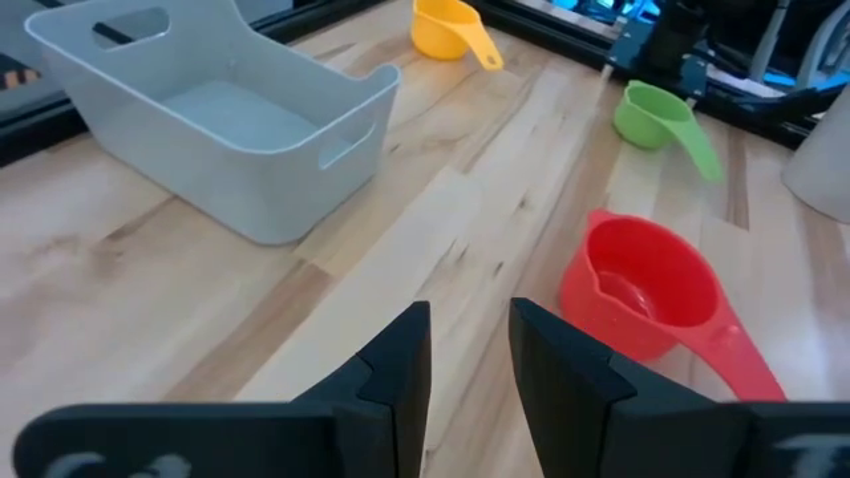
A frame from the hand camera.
1. Gripper needs to face the basket near <237, 121>. What's the shift across and up/down? Use centimetres.
left by 16.8 and up by 2.9
2. How far is the basket near <237, 121> in front of your fingers, counting only the gripper's forward direction? Use centimetres.
26.6
3. Where does the red cup near <644, 299> sit, left or right, with respect to the gripper?
right
4. how much further does the gripper need to advance to be level with the red cup near <644, 299>
Use centimetres.
17.1
